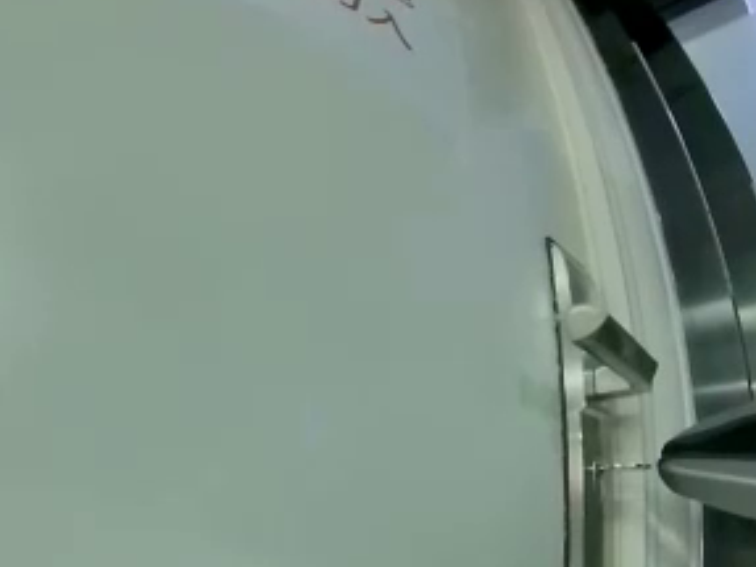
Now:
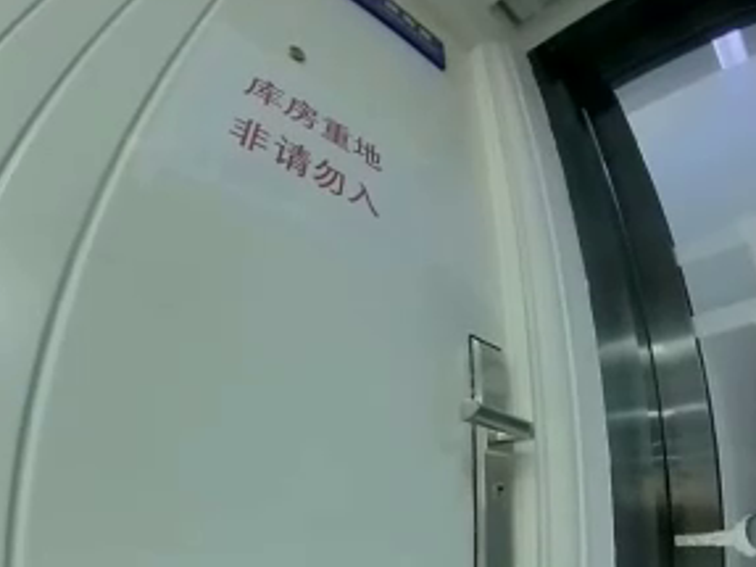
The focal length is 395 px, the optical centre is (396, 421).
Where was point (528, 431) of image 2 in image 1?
[646, 374]
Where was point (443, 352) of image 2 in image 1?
[514, 262]
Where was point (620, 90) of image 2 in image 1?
[674, 22]
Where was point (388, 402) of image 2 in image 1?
[438, 308]
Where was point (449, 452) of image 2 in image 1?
[530, 405]
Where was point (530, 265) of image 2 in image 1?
[610, 167]
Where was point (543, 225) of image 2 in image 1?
[618, 128]
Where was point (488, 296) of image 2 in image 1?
[563, 197]
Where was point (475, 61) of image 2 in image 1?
out of view
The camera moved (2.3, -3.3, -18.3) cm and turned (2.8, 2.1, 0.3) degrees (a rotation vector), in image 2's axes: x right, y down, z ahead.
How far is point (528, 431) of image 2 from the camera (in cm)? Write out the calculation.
In image 1: (646, 374)
Lens distortion: too large to triangulate
Depth by eye ~ 45.4 cm
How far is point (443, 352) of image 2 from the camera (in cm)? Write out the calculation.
In image 1: (514, 262)
Lens distortion: too large to triangulate
Depth by eye ~ 47.6 cm
